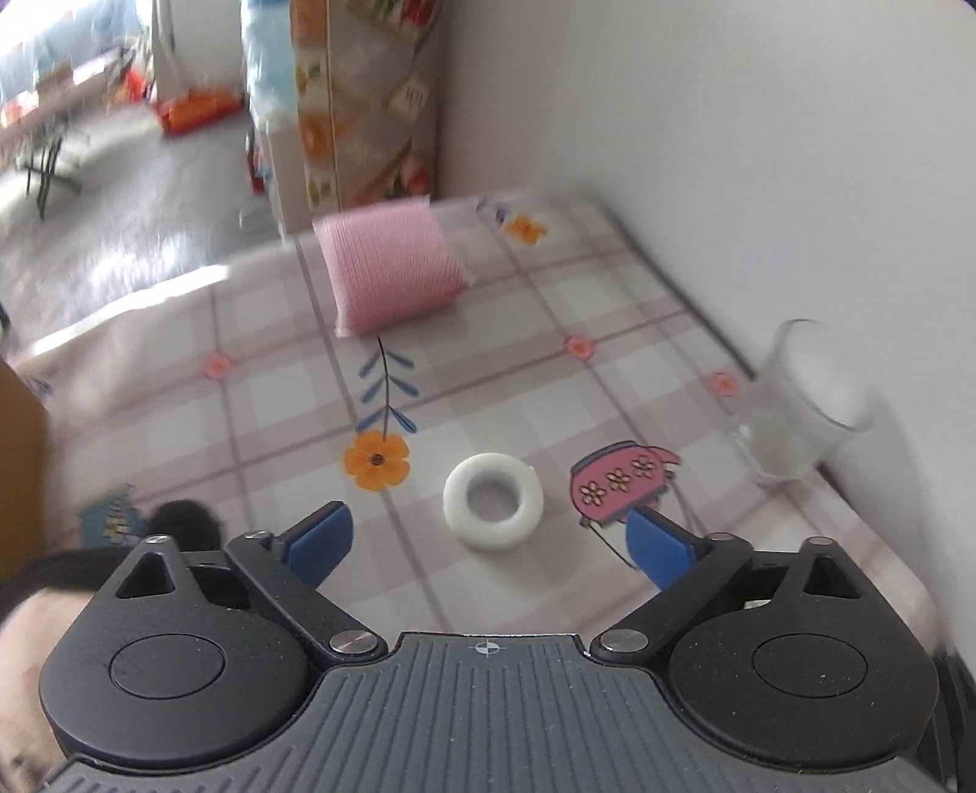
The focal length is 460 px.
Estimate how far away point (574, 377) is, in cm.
27.5
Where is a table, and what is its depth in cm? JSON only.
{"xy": [537, 379], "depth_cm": 27.2}
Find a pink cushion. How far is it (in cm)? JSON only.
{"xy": [394, 277], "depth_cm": 26.3}
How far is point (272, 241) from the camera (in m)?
0.96
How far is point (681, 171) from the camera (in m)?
0.30
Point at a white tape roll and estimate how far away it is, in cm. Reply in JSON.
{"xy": [492, 510], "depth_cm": 22.3}
